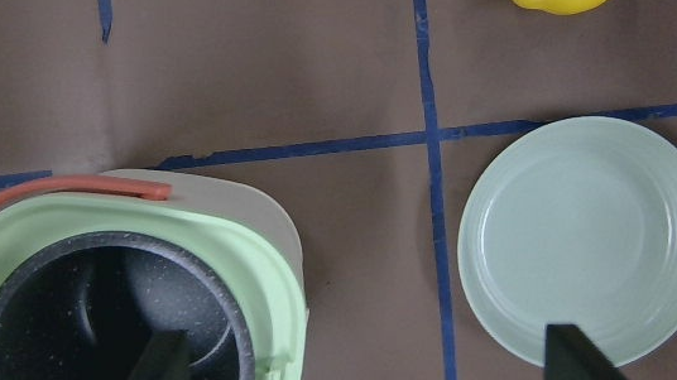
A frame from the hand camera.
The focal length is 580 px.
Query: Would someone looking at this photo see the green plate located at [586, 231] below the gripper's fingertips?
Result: No.
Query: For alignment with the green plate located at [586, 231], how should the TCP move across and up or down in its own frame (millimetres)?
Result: Move 199 mm right and 52 mm down.
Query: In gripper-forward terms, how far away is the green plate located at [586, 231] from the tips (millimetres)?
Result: About 299 mm, forward only.
